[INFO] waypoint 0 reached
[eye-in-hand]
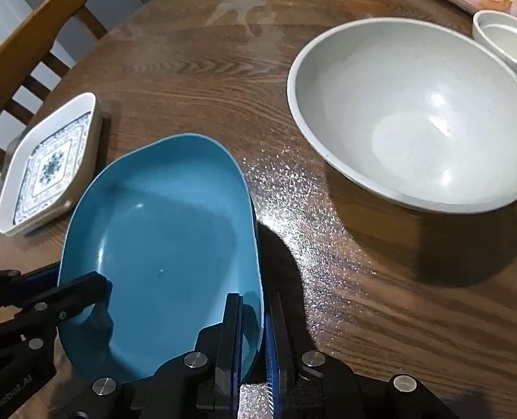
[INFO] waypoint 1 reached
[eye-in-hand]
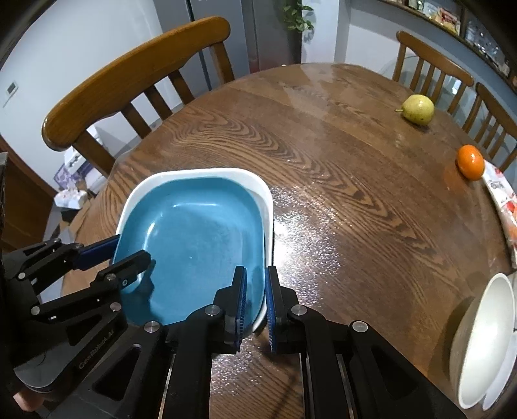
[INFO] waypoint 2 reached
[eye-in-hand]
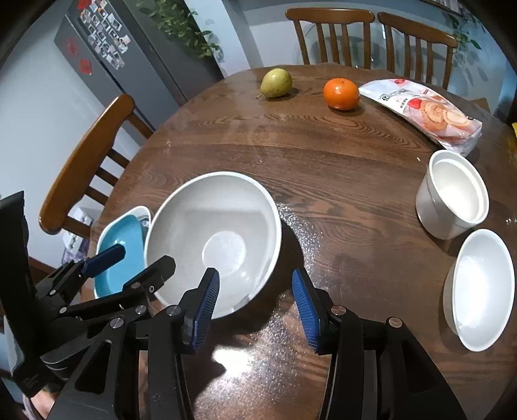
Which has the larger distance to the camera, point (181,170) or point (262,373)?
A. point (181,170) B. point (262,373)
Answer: A
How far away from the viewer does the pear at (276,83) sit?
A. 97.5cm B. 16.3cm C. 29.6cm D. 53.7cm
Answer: C
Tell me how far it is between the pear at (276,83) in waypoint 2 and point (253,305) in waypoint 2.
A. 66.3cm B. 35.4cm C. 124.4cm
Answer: B
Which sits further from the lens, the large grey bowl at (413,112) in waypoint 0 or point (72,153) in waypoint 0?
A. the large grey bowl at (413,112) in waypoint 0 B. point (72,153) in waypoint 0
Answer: B
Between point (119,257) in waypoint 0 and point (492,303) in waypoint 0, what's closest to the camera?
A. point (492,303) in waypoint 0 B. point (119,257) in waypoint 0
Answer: A
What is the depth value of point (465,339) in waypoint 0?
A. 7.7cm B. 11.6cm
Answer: B
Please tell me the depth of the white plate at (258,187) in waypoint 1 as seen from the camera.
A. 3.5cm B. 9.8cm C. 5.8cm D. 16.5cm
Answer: D
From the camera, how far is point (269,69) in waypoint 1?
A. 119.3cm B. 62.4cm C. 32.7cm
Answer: C
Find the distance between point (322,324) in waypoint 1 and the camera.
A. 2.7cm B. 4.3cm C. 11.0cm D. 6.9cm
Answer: D
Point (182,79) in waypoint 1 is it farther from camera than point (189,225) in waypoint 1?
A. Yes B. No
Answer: A
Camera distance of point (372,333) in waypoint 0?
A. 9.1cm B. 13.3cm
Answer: B
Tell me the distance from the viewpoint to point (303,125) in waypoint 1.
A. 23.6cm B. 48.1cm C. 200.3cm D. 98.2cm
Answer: A
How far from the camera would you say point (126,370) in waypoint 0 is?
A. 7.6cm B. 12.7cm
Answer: B
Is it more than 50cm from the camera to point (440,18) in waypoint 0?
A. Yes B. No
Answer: B
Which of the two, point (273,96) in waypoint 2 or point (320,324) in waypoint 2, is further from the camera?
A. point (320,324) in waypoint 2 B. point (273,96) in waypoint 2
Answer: B
